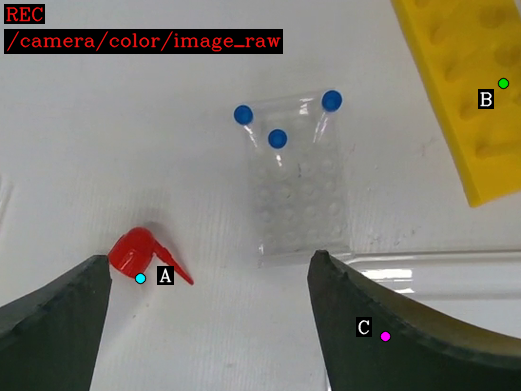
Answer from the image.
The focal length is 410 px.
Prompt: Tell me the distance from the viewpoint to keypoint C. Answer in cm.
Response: 8.6 cm.

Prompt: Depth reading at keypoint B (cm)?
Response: 33.5 cm.

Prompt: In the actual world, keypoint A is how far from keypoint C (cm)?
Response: 31.7 cm.

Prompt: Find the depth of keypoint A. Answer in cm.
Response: 36.9 cm.

